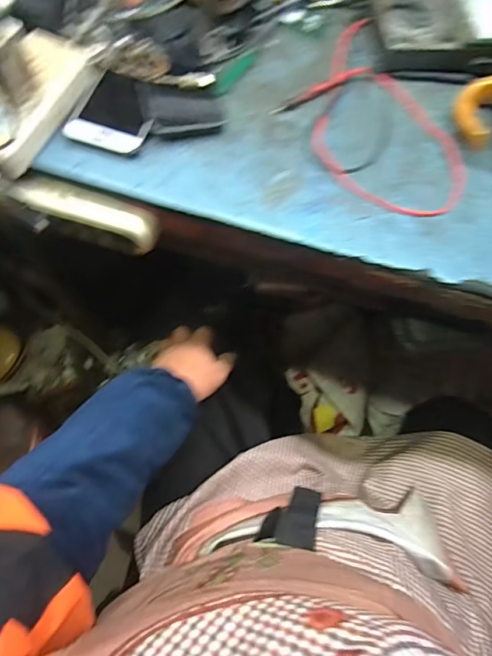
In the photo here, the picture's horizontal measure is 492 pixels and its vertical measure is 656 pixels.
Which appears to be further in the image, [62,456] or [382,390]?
[382,390]

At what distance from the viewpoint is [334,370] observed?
3.633 feet

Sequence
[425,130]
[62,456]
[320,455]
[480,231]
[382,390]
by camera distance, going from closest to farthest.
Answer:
[62,456] → [480,231] → [425,130] → [320,455] → [382,390]

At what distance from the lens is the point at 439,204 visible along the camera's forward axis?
45.5 cm

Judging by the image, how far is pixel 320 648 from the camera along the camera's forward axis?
7.14 inches

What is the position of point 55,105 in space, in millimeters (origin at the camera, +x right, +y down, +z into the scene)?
(-187, -217, 446)

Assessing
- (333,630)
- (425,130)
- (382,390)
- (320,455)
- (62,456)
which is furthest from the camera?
(382,390)

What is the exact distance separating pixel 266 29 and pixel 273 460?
537 mm

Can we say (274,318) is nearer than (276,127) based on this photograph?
No

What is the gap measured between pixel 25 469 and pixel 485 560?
0.544 m

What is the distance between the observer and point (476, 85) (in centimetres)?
49.2

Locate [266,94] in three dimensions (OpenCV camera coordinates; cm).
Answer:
(2.3, -25.6, 49.8)

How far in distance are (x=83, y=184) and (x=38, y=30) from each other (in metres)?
0.162

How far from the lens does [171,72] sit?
0.469 m

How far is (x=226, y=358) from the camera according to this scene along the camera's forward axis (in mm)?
615

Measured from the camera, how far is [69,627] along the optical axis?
1.024 ft

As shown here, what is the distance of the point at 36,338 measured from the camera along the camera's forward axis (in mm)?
1055

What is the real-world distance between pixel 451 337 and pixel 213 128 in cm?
36.9

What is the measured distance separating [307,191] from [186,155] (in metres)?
0.128

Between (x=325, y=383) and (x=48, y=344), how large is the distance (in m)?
0.660

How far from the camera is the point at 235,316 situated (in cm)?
114.9

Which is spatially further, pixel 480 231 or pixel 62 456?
pixel 480 231

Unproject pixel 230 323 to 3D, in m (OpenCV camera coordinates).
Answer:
(-0.039, -0.011, 1.156)
